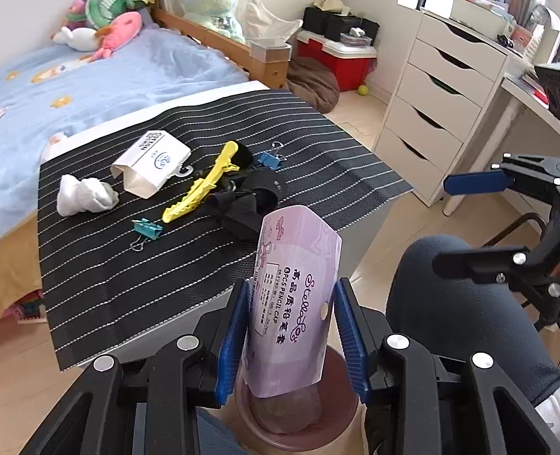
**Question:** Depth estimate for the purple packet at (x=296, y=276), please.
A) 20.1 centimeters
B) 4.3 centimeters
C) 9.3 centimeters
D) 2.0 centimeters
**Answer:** C

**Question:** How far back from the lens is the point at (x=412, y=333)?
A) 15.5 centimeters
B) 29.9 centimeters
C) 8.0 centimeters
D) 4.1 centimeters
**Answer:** B

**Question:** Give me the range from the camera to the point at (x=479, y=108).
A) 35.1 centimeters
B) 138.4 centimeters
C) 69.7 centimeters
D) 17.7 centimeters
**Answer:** C

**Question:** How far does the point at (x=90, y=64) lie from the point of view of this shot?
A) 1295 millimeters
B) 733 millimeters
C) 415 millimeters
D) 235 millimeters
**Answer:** B

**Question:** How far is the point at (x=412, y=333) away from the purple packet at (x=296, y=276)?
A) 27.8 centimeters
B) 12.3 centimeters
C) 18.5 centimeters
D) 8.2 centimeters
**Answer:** A

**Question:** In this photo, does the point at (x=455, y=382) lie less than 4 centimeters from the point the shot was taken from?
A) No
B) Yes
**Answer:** A

